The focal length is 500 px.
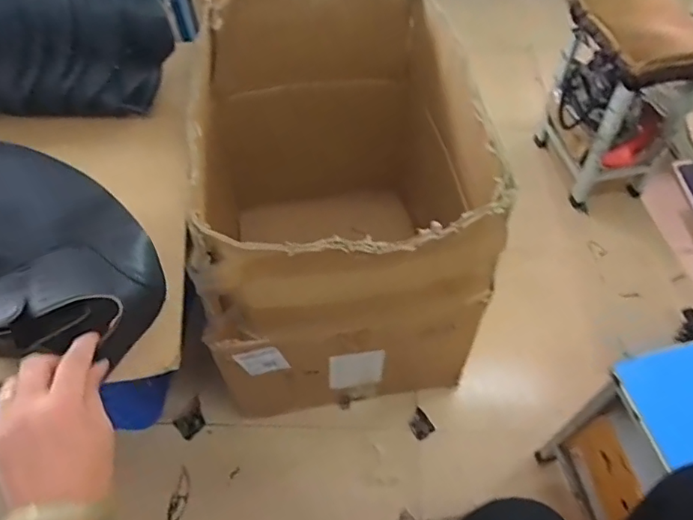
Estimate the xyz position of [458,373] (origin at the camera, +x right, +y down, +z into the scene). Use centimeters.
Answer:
(24.6, 24.9, 109.6)

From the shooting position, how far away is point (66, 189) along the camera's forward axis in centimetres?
47.0

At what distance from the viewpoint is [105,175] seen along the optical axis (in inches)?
30.85

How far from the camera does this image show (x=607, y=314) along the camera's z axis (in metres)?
1.249

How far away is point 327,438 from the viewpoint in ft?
3.542

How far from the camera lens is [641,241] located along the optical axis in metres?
1.355

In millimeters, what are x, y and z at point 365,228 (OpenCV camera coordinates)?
(53, -88, 1406)

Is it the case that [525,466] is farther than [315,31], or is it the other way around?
[315,31]

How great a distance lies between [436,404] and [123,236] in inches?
32.32

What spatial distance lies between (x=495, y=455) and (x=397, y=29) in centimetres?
94.0

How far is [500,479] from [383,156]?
81.0cm

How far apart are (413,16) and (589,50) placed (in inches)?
20.46

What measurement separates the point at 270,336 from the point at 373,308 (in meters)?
0.176

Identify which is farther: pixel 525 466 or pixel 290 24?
pixel 290 24

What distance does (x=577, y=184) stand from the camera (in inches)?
54.26

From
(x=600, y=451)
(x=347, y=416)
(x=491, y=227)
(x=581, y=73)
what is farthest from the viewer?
(x=581, y=73)

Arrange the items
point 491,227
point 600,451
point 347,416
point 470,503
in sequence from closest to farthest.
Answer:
point 491,227 < point 600,451 < point 470,503 < point 347,416

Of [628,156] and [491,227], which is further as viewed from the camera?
[628,156]

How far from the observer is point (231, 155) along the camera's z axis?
134.8 centimetres

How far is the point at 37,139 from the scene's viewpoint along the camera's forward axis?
2.579ft

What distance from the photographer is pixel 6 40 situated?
70.3 cm

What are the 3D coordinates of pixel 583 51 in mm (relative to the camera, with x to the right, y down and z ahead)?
(614, -541, 1271)

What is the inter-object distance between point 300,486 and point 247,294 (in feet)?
1.752
